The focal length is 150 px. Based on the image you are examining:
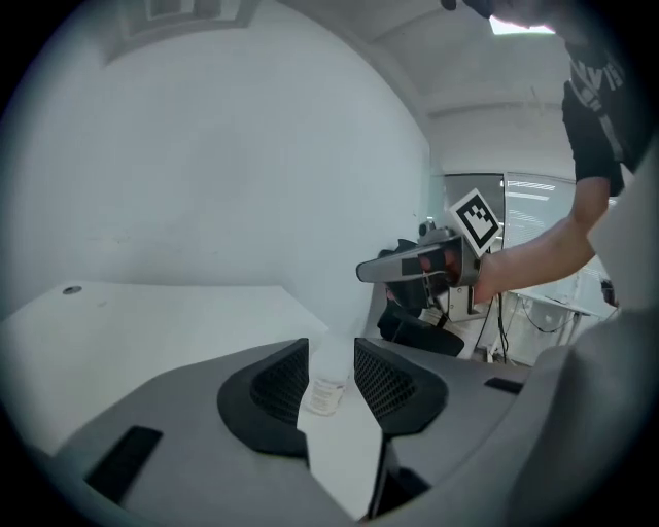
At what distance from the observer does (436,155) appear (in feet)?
5.72

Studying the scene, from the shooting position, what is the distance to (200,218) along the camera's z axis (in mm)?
425

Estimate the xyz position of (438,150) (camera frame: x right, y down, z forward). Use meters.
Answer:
(1.647, -1.735, 1.797)

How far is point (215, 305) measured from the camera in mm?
347

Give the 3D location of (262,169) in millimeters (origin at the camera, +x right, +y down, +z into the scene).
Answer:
(-268, -366, 521)

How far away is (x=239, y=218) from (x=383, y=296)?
118.4cm

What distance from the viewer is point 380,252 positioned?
3.679 feet

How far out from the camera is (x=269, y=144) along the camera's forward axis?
509 millimetres

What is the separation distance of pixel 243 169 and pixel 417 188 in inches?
62.38

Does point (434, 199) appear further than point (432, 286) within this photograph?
Yes

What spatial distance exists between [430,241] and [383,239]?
983 millimetres

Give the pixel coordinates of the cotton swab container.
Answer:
[326, 389]

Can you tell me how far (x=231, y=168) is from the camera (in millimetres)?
450

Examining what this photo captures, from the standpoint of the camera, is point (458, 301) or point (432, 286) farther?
point (432, 286)

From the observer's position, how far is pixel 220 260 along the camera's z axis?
0.50m

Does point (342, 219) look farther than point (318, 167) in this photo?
Yes

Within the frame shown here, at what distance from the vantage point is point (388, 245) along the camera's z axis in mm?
1185

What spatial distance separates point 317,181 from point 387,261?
0.66m
